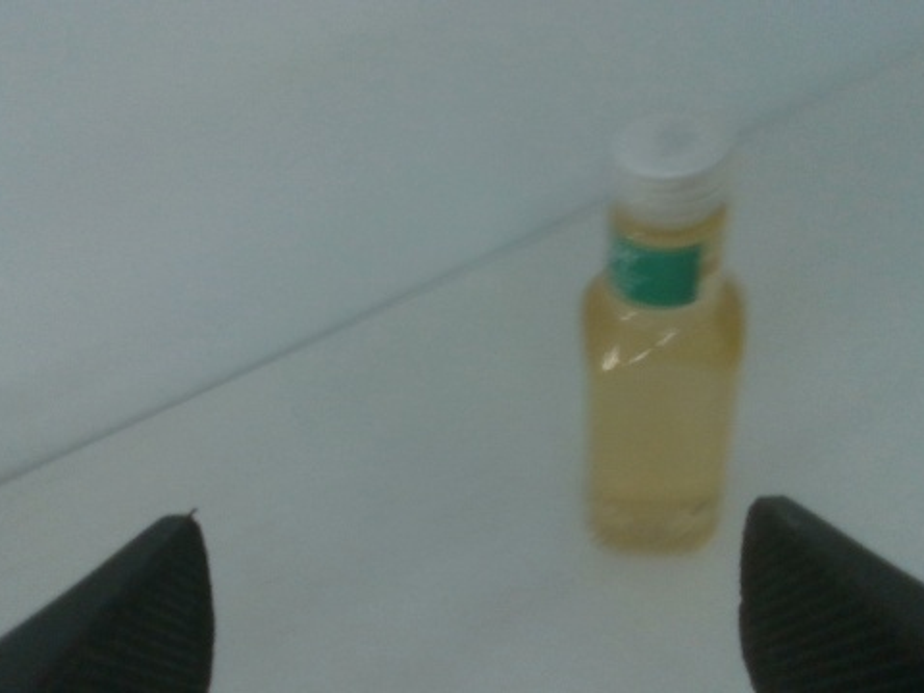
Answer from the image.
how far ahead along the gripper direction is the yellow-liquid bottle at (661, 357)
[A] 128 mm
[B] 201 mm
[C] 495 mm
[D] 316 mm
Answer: B
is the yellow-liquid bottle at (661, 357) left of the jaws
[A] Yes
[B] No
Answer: B
